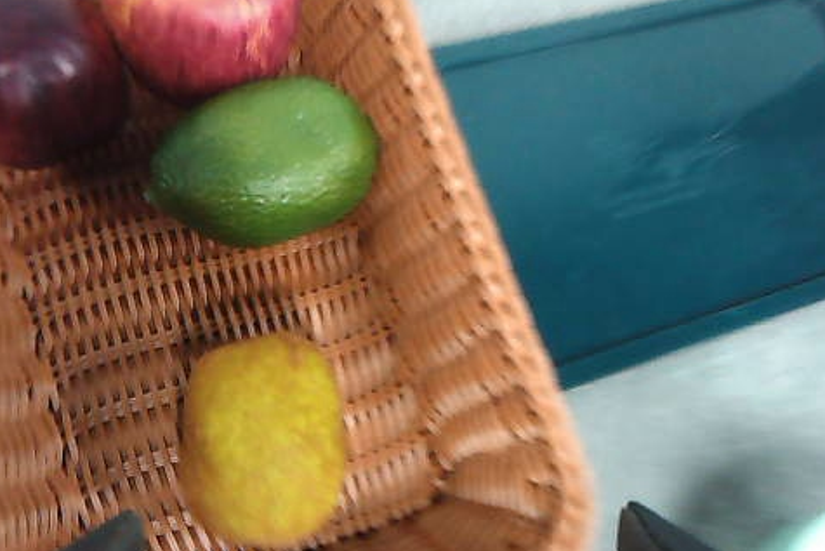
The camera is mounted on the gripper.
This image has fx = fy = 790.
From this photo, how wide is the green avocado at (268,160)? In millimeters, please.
55 millimeters
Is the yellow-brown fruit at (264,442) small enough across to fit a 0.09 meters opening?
yes
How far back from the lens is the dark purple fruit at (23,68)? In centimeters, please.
25.0 centimeters
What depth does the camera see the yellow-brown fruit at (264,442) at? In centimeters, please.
24.8 centimeters
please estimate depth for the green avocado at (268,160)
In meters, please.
0.267 meters
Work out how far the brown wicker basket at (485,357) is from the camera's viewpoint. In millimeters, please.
277 millimeters
